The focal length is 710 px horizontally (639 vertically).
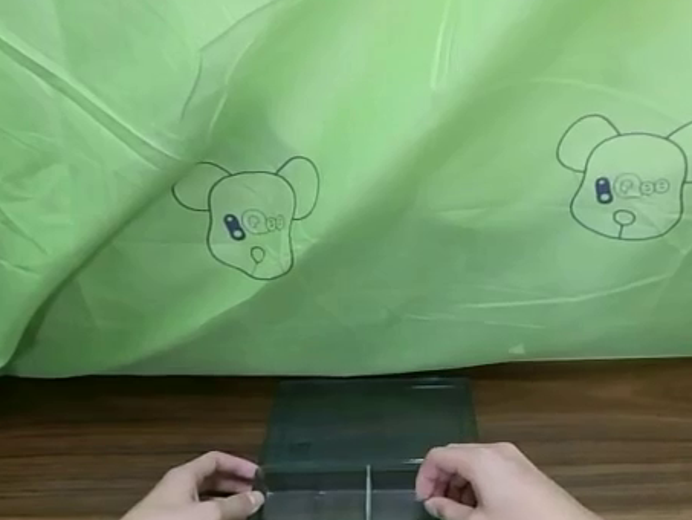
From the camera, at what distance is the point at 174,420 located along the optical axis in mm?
701

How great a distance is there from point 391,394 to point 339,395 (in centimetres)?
5.3

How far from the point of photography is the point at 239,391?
2.387ft

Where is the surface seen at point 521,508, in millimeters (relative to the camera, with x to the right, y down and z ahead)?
(119, 186, 459)

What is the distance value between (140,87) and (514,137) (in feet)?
0.854

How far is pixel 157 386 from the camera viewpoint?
2.460 ft

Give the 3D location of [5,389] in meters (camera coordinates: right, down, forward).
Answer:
(-0.363, 0.155, 0.772)

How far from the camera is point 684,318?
641mm

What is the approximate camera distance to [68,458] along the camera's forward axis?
676mm

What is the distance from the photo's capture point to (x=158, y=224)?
589 mm

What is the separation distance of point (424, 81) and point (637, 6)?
143 mm

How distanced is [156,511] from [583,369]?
47.2 centimetres

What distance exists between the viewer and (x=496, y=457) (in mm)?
493

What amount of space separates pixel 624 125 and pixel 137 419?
535 mm

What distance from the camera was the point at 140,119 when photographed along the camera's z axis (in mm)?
489

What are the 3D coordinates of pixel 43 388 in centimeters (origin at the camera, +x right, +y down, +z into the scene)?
(-32.2, 15.3, 76.9)

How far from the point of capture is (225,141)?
517mm
